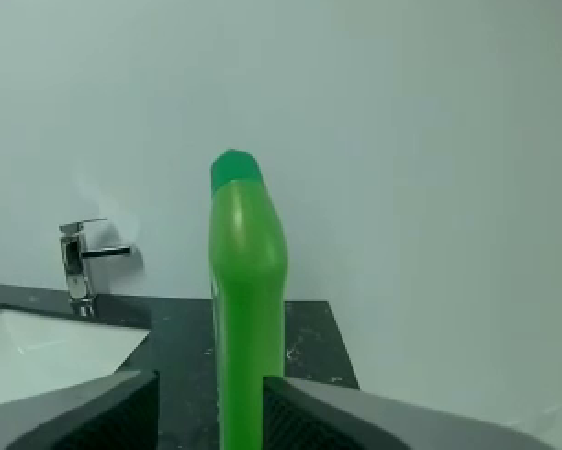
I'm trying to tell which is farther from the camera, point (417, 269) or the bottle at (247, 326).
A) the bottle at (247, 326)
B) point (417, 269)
B) point (417, 269)
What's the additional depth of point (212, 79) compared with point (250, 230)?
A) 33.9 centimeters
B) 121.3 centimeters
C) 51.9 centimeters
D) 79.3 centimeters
A) 33.9 centimeters
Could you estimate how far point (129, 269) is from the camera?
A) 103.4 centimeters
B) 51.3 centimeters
B) 51.3 centimeters
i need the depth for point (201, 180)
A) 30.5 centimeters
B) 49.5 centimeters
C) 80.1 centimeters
B) 49.5 centimeters
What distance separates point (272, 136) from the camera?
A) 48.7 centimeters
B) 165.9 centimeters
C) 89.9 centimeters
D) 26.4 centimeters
A) 48.7 centimeters
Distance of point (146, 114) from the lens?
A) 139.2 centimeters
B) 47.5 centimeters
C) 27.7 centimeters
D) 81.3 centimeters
B) 47.5 centimeters
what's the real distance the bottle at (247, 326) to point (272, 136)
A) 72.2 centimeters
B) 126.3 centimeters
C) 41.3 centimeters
C) 41.3 centimeters
